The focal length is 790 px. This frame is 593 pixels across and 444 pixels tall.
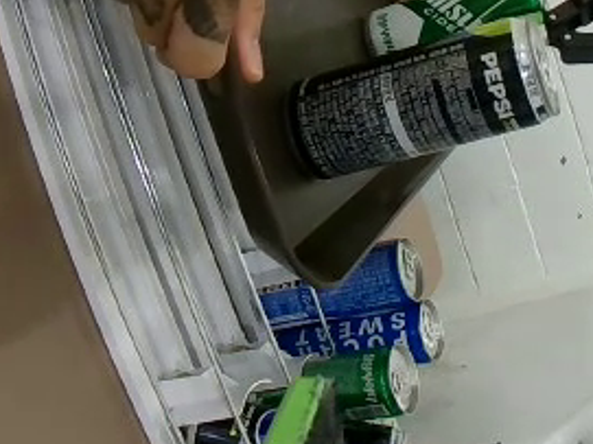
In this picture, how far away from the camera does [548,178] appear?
1960 mm

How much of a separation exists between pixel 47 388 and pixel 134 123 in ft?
0.597

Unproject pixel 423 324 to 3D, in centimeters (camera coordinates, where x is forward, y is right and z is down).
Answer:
(60.0, 9.6, 8.0)

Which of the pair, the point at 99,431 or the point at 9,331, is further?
the point at 99,431

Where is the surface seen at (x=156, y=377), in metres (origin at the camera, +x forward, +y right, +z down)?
(0.527, -0.097, 0.105)

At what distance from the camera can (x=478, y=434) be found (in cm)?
214.4

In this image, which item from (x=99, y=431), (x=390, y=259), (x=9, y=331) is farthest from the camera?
(x=390, y=259)

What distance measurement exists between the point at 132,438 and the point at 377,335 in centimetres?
20.0

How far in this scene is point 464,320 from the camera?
7.006ft

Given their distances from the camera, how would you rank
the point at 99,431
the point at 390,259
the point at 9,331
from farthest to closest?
the point at 390,259
the point at 99,431
the point at 9,331

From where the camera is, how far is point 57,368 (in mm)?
468

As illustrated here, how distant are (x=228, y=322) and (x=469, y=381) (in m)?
1.733

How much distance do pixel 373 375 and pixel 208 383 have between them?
111 millimetres

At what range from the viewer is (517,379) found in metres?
2.074

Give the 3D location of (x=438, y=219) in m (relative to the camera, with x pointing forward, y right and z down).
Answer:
(2.116, 0.383, -0.005)

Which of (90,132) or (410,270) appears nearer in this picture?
(90,132)

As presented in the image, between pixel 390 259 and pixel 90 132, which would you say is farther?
pixel 390 259

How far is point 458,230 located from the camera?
210.2 cm

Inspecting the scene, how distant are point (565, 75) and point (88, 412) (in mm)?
1670

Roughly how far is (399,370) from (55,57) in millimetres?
317

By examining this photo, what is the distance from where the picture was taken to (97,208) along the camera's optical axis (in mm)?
518

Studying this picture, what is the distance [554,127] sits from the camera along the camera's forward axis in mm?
1914

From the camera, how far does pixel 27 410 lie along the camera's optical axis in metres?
0.438
